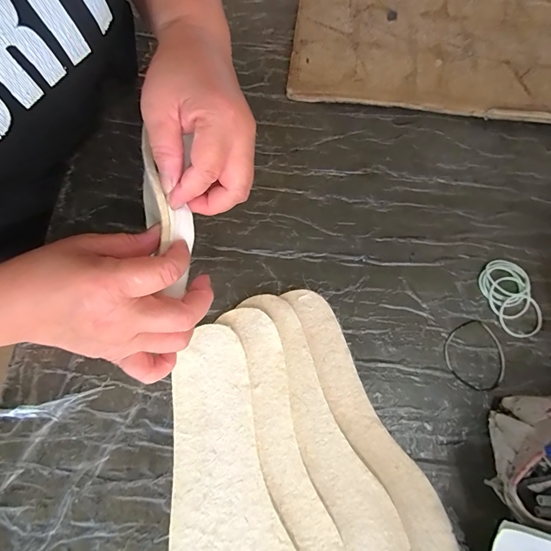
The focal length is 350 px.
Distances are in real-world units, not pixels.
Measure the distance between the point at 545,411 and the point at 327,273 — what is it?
0.686 feet

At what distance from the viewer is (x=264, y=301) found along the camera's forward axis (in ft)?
1.06

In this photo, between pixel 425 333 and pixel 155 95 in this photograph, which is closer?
pixel 155 95

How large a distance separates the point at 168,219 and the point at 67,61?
0.373 feet

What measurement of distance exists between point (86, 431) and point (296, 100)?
403 millimetres

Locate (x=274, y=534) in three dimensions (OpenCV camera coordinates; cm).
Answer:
(-0.1, 18.7, 25.4)

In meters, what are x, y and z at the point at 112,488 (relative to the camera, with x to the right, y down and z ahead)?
(-0.127, 0.166, 0.274)

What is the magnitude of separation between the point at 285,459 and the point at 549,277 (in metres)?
0.32

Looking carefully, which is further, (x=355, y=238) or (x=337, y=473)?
(x=355, y=238)

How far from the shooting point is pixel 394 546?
0.846ft

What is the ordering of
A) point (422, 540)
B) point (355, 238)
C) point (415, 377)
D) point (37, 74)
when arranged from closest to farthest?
point (37, 74) < point (422, 540) < point (415, 377) < point (355, 238)

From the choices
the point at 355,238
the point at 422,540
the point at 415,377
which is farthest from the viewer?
the point at 355,238

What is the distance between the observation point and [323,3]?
45.8 centimetres

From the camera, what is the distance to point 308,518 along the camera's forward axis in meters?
0.26

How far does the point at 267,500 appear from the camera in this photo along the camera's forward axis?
10.25 inches

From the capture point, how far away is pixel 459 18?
0.45m

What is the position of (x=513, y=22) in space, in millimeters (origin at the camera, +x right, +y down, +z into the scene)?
(301, -319, 445)

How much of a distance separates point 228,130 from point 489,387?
1.011 ft

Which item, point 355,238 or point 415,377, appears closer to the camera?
point 415,377

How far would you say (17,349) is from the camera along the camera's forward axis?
0.30m

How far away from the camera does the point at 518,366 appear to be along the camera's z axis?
12.77 inches

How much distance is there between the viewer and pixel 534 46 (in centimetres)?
43.2

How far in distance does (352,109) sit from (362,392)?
0.32 m
